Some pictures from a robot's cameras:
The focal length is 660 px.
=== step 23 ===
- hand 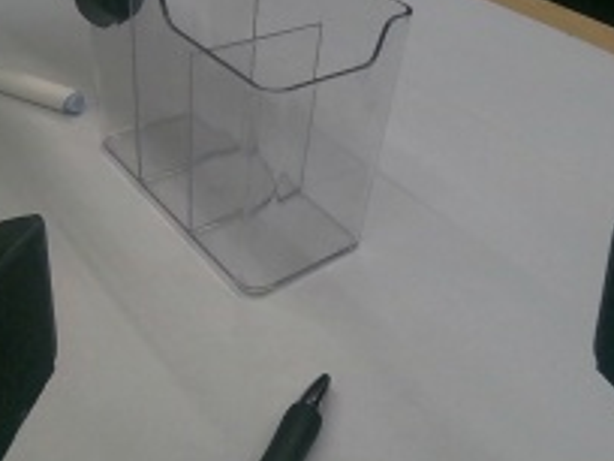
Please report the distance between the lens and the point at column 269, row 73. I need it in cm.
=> 24.0
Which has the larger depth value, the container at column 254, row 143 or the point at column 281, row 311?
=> point at column 281, row 311
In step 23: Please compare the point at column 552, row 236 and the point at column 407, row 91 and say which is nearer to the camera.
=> point at column 552, row 236
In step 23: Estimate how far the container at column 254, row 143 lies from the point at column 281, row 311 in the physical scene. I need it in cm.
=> 7.2
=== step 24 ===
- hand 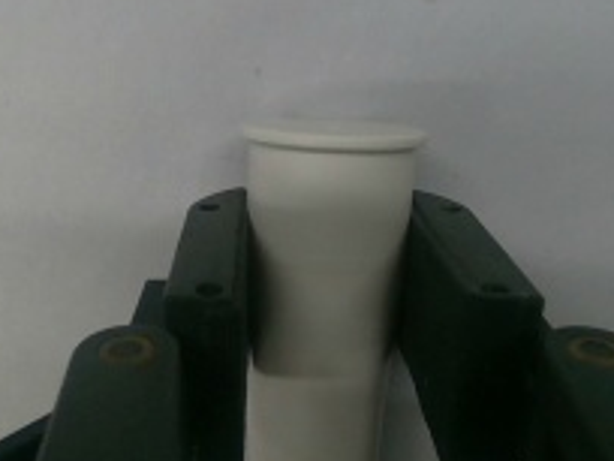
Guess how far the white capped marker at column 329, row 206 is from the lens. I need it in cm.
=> 7.9
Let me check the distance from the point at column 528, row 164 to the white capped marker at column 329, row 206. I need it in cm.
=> 4.7
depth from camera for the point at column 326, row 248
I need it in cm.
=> 8.0
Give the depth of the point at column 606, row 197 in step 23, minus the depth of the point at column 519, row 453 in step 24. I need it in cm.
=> 25.2
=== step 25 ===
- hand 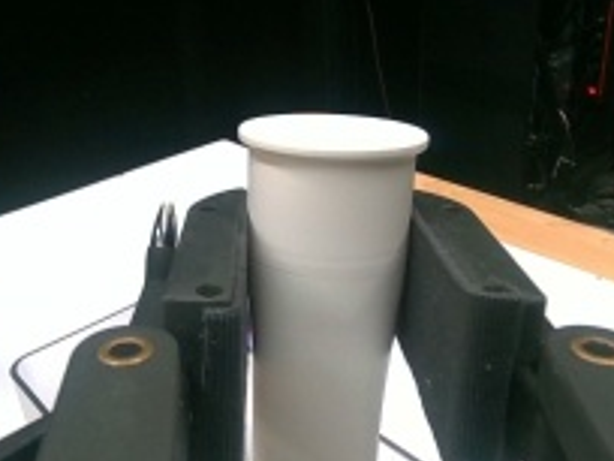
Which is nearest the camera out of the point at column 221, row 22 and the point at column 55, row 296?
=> point at column 55, row 296
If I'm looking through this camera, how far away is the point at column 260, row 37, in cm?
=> 134.0
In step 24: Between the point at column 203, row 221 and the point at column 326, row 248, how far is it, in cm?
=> 1.6
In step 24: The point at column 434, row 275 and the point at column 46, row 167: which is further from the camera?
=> point at column 46, row 167
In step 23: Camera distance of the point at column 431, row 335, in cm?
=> 24.4
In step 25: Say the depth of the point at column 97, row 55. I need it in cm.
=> 106.4
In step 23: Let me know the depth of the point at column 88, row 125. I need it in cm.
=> 32.3
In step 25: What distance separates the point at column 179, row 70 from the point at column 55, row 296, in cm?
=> 84.2
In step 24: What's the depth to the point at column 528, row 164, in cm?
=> 11.1
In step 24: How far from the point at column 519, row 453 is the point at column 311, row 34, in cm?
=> 6.8
